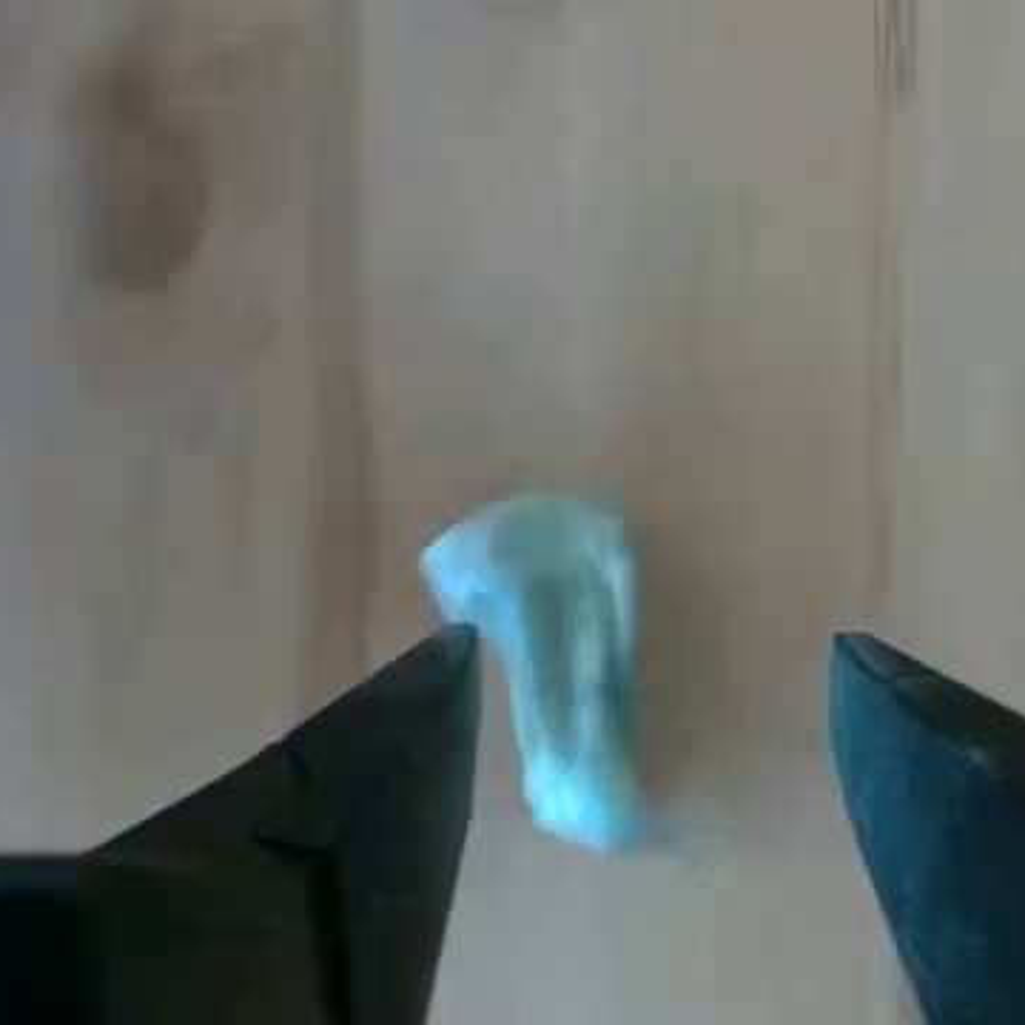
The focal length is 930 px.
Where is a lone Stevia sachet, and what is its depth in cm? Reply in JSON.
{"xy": [553, 670], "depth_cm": 12.5}
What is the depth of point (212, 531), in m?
0.130
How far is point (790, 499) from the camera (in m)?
0.140
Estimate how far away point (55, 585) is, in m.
0.127
